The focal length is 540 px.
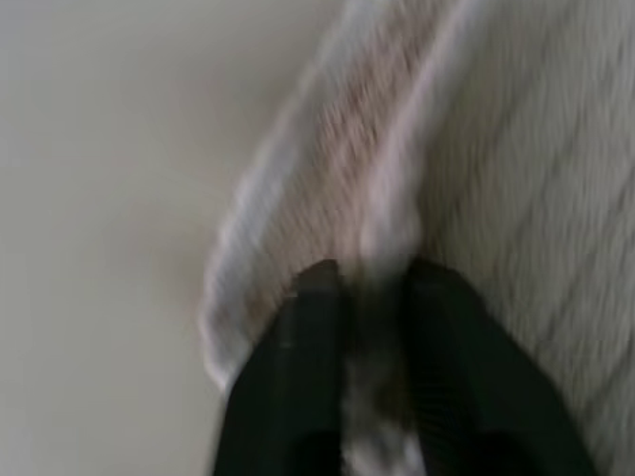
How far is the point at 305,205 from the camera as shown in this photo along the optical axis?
0.328 feet

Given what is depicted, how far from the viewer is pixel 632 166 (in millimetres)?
85

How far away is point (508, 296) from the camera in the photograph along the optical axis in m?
0.088

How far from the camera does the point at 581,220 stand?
0.086 metres

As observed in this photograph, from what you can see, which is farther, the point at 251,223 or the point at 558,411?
the point at 251,223

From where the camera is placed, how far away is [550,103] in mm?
90

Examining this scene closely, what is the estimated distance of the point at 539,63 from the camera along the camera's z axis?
9.2cm

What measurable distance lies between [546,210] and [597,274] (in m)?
0.013

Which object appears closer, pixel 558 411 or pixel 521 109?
pixel 558 411

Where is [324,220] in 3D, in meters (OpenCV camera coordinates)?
(0.001, -0.003, 0.097)

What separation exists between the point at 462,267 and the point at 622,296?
0.080 ft

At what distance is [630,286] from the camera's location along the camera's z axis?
3.20 inches

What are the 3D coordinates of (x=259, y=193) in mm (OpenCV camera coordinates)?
(-11, -9, 102)

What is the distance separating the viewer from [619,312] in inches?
3.19

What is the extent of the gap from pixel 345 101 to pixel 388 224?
0.090ft

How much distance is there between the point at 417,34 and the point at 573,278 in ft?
0.164

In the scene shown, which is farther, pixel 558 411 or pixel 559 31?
pixel 559 31

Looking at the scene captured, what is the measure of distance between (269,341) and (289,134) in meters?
0.045

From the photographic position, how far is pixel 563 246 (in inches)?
3.39

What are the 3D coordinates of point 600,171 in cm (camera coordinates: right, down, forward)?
(4.6, -1.1, 8.6)

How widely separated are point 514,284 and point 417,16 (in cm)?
5.0
